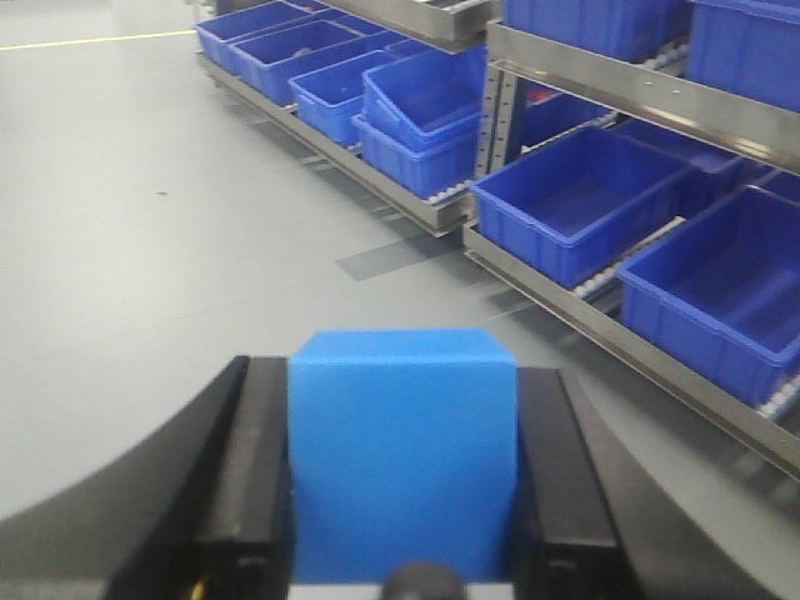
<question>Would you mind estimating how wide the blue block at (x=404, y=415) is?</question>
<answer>35 mm.</answer>
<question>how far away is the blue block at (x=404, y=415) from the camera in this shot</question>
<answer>95 mm.</answer>
